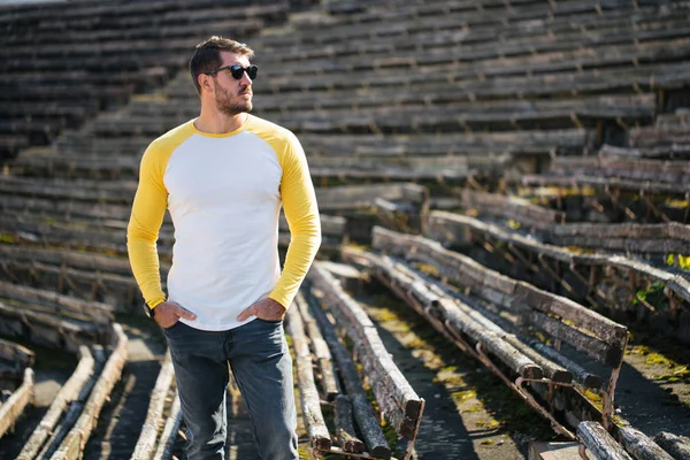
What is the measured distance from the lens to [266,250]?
338cm

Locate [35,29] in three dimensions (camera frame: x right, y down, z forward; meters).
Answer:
(-8.16, -5.28, 22.22)

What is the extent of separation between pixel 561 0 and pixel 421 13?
3023mm

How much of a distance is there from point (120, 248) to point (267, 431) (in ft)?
29.9

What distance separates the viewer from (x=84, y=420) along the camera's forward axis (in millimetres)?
5949

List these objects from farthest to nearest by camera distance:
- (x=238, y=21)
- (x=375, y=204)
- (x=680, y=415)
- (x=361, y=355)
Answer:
(x=238, y=21)
(x=375, y=204)
(x=361, y=355)
(x=680, y=415)

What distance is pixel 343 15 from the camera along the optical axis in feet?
63.1

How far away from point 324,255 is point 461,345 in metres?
4.66

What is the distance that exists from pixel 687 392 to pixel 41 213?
11201 mm

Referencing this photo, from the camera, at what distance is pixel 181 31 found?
20.2 meters

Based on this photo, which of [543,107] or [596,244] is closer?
[596,244]

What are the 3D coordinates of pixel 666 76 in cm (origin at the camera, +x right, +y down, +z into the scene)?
(457, -218, 1199)

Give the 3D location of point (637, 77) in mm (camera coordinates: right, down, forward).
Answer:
(4320, -2249, 12453)

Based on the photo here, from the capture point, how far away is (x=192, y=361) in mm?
3357

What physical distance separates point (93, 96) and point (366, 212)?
8.79 m

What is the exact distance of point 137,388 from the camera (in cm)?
771

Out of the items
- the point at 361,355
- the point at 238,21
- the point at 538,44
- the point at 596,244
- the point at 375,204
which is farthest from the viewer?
the point at 238,21

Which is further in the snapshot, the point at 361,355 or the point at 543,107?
the point at 543,107

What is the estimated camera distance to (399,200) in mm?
11664

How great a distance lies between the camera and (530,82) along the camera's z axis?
540 inches

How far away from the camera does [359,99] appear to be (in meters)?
15.3

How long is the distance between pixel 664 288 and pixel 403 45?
1145 cm

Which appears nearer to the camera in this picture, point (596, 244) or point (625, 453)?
point (625, 453)
